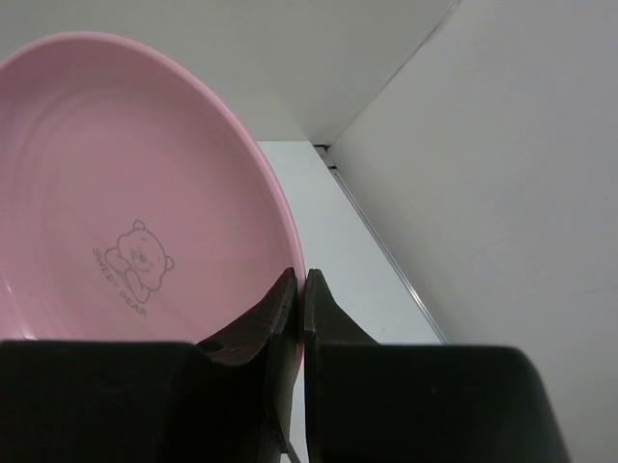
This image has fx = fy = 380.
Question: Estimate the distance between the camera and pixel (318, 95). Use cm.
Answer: The depth is 63.8 cm.

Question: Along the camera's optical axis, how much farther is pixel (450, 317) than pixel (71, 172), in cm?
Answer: Approximately 52.7 cm.

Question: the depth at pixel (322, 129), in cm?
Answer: Maybe 74.7 cm.

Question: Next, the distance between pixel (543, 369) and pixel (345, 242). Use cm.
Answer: I get 39.0 cm.

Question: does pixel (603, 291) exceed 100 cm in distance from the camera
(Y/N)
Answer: N

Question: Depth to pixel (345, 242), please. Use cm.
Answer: It's about 64.8 cm away.

